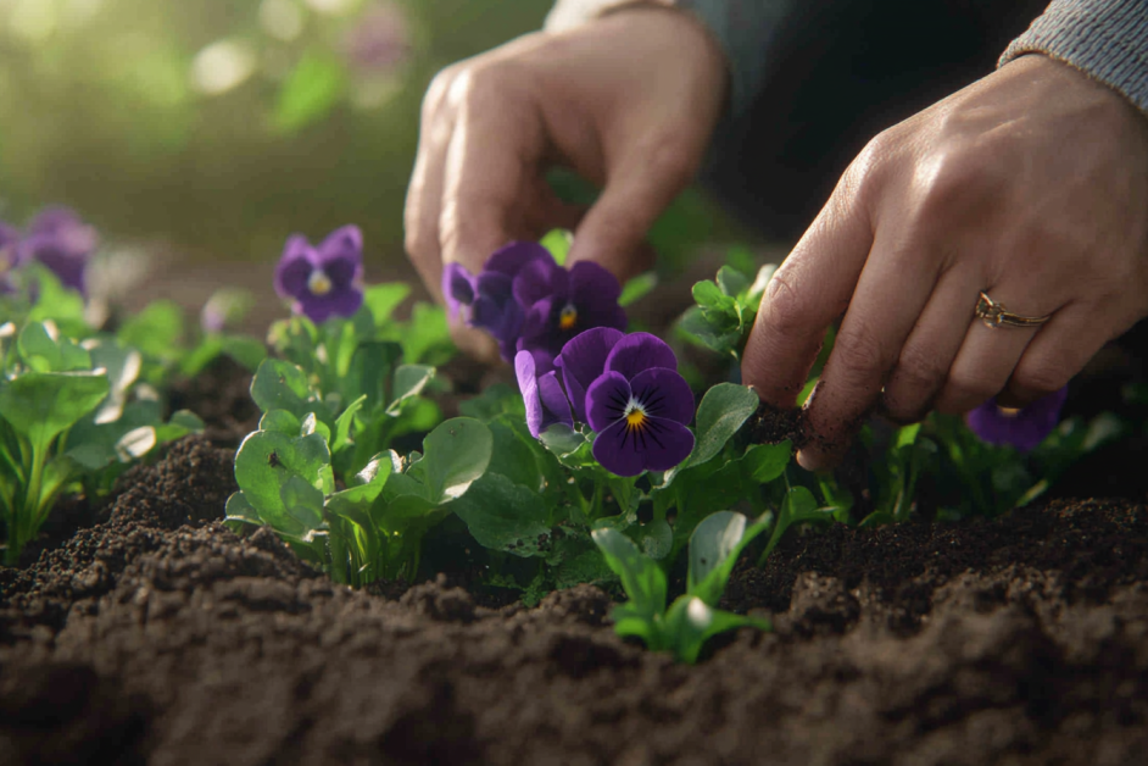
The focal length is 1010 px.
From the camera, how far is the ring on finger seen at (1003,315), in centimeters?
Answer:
Close to 28.3 centimeters.
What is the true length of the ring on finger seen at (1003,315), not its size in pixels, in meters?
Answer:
About 0.019 meters.
